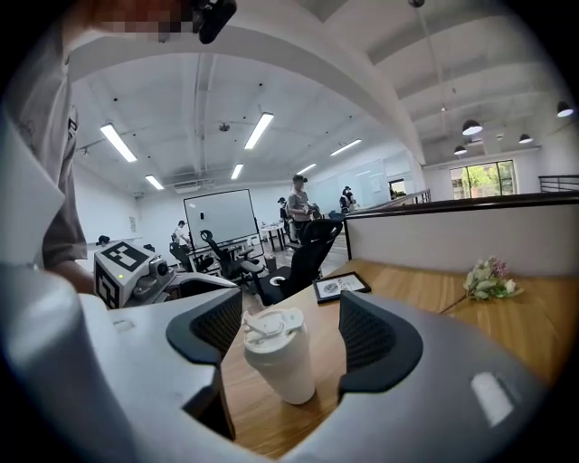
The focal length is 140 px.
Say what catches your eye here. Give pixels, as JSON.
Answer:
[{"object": "bottle", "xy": [281, 357]}]

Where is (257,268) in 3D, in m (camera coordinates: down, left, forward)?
(0.328, 0.253, 1.049)

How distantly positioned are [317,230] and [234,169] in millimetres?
4415

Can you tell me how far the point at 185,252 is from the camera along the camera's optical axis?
2.482m

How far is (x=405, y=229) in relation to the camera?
48.6cm

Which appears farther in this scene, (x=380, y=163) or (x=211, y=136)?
(x=380, y=163)

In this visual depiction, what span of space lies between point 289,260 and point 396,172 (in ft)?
16.360

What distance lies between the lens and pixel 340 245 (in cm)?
348.0

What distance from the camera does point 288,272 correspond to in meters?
1.451

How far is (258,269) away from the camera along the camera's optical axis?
1.031 metres

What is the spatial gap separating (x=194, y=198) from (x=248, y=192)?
100.9 centimetres

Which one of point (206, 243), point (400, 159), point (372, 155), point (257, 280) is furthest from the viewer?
point (372, 155)

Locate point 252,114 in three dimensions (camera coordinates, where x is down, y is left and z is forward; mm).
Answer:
(-2849, 914, 2814)

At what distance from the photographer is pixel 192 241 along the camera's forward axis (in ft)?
6.799

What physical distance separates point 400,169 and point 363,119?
2.232 m

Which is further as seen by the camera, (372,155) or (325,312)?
(372,155)

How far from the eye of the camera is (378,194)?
455.8 cm

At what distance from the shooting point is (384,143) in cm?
399.6
